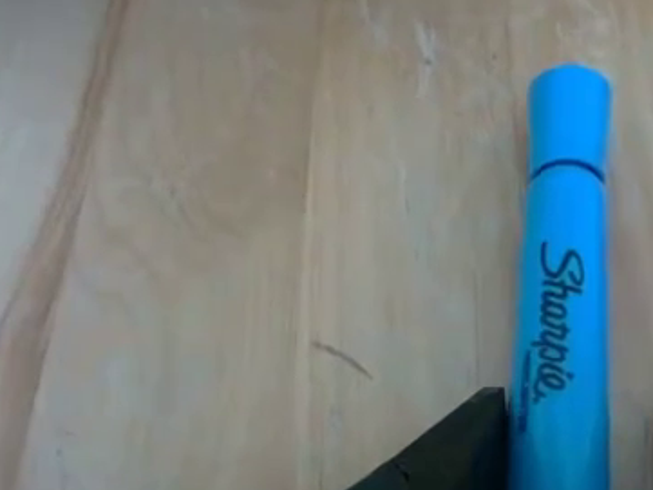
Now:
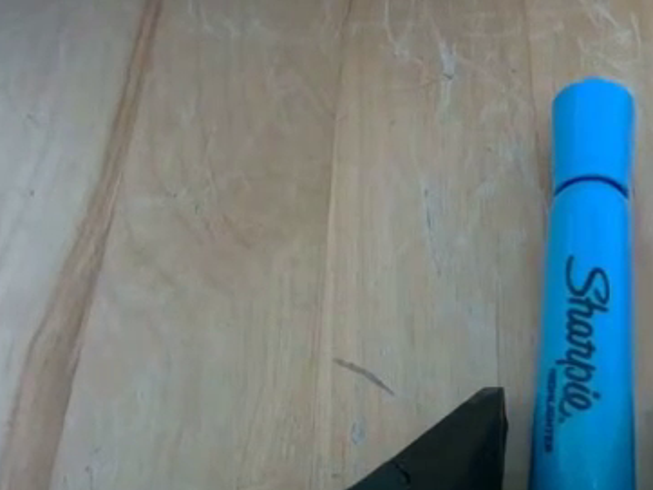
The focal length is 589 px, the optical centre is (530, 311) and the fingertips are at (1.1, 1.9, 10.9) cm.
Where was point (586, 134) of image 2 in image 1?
[564, 119]
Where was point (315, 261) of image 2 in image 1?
[293, 244]
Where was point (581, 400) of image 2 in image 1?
[555, 380]
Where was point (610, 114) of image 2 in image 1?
[587, 100]
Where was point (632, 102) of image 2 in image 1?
[609, 88]
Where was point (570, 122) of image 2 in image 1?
[548, 107]
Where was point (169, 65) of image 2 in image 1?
[140, 44]
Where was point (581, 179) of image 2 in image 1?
[558, 163]
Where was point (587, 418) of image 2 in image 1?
[561, 398]
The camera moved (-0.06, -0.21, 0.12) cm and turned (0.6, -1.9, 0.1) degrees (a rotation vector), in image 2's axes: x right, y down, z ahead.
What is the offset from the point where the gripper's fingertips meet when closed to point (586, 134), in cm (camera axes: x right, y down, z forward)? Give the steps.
Match in image 1: (564, 119)
Lens distortion: small
With the camera's turn undone = (564, 119) rotated by (-0.6, 1.9, -0.1) degrees = (583, 125)
Disparity in y = 125 - 134 = -9 px, too small to triangulate
Estimated depth ≈ 12.5 cm
Right of the camera = (x - centre x) × depth / focal length = (586 - 530) × 12.5 / 589 = 1.2 cm
Down from the camera = (y - centre y) × depth / focal length = (134 - 311) × 12.5 / 589 = -3.8 cm
From the fingertips = (right, down, depth) - fingertips = (1.2, -3.8, 12.5) - (1.1, 1.9, 10.9) = (0.1, -5.7, 1.6) cm
Would the fingertips close on that exact spot? no
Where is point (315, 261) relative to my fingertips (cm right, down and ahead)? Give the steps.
Match in image 1: (293, 244)
Lens distortion: small
With the camera's turn undone = (293, 244) rotated by (-0.6, 1.9, -0.1) degrees = (316, 251)
Disparity in y = 251 - 261 = -10 px
Pixels from centre = 251 - 311 = -60 px
Depth = (focal length × move down - pixels from centre × move ahead) / disparity = (589 × (-0.21) - (-60) × 0.12) / (-10) = (-123.69 - (-7.2)) / (-10) = -116.49 / (-10) = 11.6 cm
Right of the camera = (x - centre x) × depth / focal length = (315 - 530) × 11.6 / 589 = -4.2 cm
Down from the camera = (y - centre y) × depth / focal length = (261 - 311) × 11.6 / 589 = -1.0 cm
From the fingertips = (right, down, depth) - fingertips = (-4.2, -1.0, 11.6) - (1.1, 1.9, 10.9) = (-5.3, -2.9, 0.7) cm
Would the fingertips close on that exact spot? no
